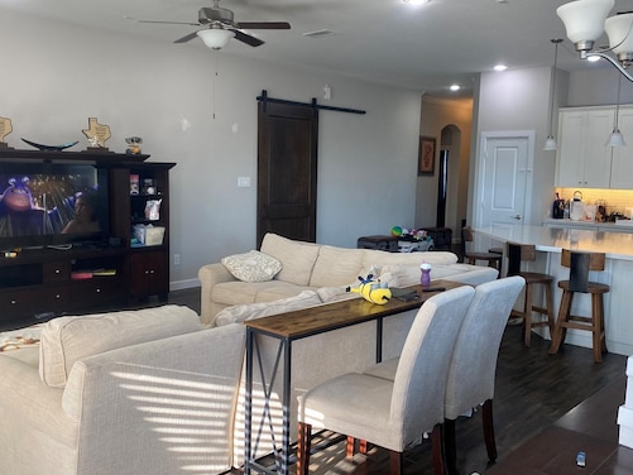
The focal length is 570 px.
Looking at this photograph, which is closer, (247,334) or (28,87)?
(247,334)

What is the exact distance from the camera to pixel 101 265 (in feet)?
19.3

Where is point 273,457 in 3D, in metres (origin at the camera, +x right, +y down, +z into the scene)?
(-0.22, 1.15, 3.01)

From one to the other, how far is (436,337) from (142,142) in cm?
489

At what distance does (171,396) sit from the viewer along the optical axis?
2418 millimetres

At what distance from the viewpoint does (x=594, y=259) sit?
453 cm

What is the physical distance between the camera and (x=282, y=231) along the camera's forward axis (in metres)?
8.07

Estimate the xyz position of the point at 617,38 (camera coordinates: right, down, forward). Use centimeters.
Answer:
(152, -100, 288)

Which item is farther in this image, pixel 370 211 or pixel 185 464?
pixel 370 211

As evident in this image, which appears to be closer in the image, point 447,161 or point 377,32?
point 377,32

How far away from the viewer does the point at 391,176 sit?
9.82 meters

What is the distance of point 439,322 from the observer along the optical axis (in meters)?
2.31

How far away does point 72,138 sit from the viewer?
5.81 meters

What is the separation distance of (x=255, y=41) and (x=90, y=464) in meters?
3.59

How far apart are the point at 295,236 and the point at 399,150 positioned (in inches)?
111

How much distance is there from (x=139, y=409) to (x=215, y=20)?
311 centimetres

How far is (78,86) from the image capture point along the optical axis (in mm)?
5816

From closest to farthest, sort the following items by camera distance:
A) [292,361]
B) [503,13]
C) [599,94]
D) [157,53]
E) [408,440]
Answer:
[408,440]
[292,361]
[503,13]
[157,53]
[599,94]

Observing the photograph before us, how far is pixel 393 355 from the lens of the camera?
355 cm

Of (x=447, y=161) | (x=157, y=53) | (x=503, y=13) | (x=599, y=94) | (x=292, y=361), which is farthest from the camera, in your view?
(x=447, y=161)

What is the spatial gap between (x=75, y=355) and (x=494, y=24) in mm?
4877

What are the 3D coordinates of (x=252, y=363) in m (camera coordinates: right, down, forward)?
(-0.29, 0.57, 2.62)

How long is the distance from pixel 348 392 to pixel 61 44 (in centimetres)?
487
